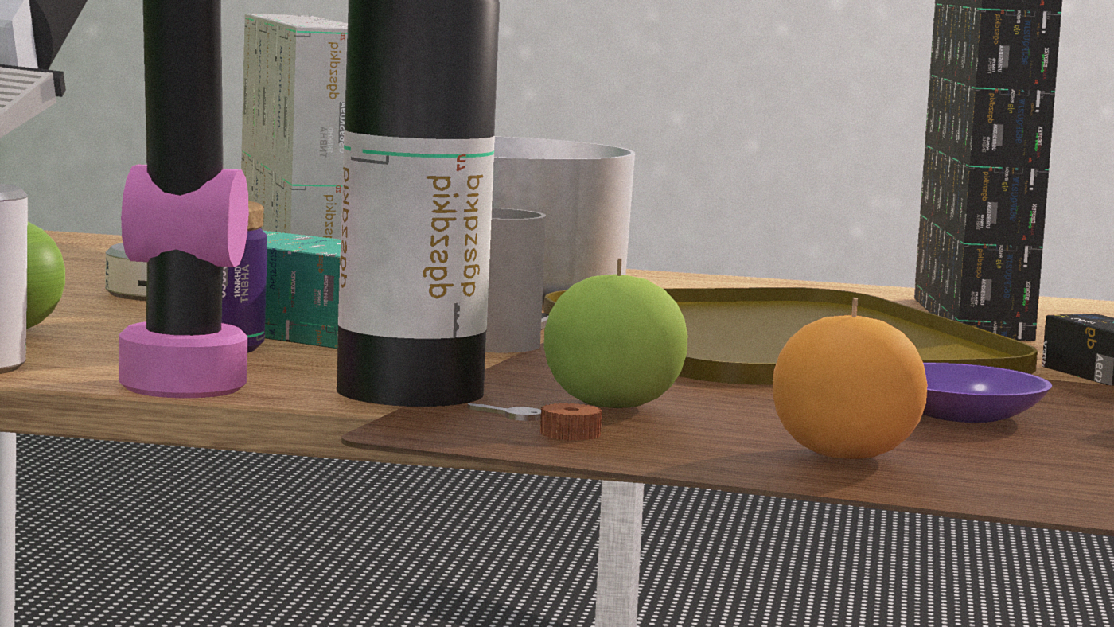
measured distance the bowl near x=979, y=383 to the gear near x=570, y=422:
1.0 ft
Distance (point x=468, y=317, the key near x=510, y=412):
0.2 ft
lens-to-bowl near x=979, y=383 distance:
4.6 ft
estimated depth of the gear near x=570, y=422:
4.0 ft
depth to the key near x=510, y=412:
4.2 ft
